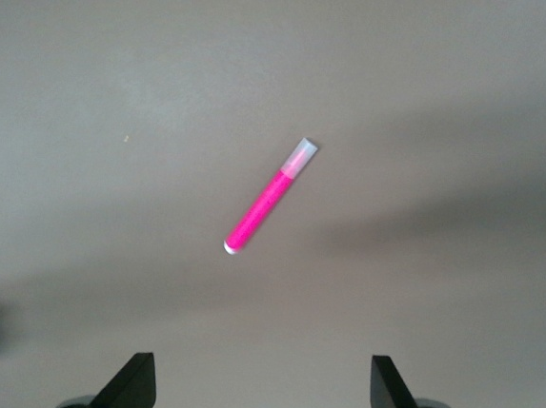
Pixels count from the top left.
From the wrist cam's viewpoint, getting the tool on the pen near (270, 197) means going up.
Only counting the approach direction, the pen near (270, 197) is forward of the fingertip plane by 19.6 centimeters.
